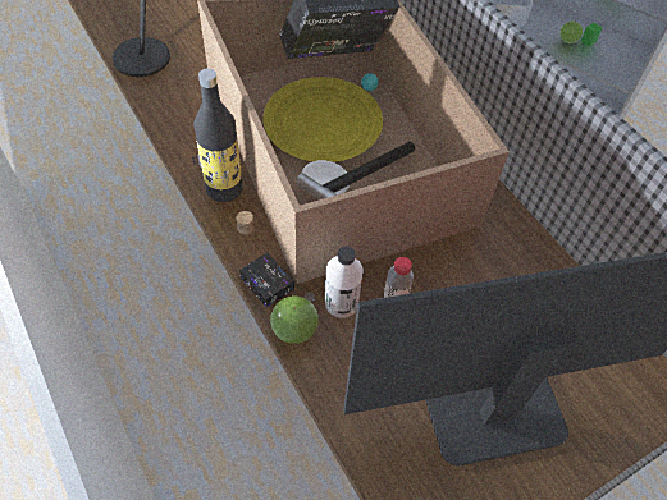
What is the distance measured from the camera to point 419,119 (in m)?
1.465

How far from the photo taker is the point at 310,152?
1435mm

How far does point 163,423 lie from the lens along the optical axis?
190.7cm

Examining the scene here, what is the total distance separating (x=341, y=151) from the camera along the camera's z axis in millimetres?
1442

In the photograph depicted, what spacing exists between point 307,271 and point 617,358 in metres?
0.546

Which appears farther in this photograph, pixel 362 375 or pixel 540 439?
pixel 540 439

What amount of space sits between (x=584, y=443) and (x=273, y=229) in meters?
0.682

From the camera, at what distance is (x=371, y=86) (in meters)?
1.541

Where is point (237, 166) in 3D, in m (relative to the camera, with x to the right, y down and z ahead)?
(-0.188, -0.163, 1.313)

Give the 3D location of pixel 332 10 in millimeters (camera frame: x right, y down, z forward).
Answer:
(-3, -479, 1336)

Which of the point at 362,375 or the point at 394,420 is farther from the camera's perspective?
the point at 394,420

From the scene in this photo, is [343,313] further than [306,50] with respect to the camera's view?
No

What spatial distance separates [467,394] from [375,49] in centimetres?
85.8

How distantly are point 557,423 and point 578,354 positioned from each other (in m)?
0.173

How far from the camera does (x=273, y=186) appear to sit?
3.914 feet

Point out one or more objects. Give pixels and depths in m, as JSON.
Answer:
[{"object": "hammer", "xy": [352, 175], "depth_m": 1.317}, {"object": "bottle", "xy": [398, 278], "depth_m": 1.161}, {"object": "box", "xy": [266, 279], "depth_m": 1.232}]

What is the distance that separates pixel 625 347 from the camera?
102.0cm

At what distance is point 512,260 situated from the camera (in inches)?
51.67
